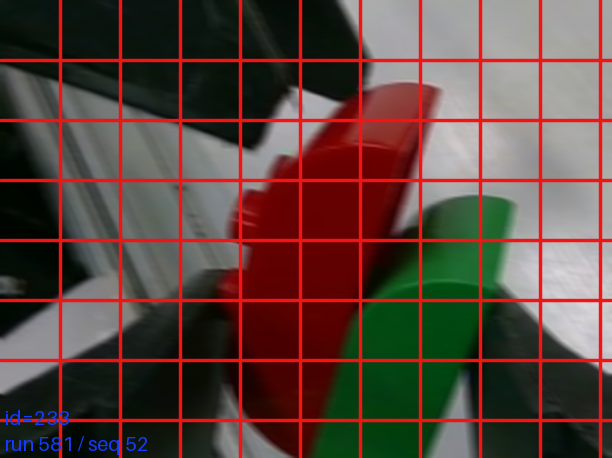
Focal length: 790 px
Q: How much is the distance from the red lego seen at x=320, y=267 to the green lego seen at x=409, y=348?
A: 19 mm
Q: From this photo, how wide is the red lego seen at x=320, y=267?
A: 24 mm
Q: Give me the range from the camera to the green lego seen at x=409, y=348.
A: 125 mm
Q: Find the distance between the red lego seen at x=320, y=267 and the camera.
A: 122 mm
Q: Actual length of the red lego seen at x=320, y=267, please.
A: 59 mm
